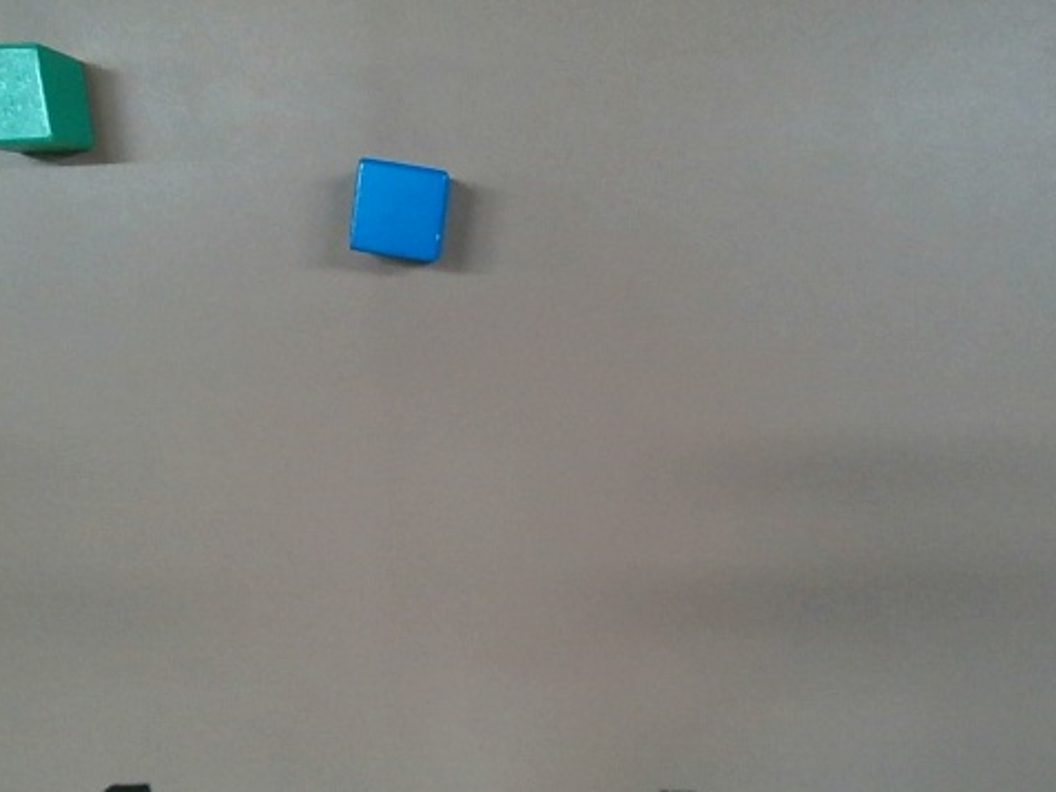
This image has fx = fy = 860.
The width across the blue block @ (399, 215) works out to 2.0 inches.
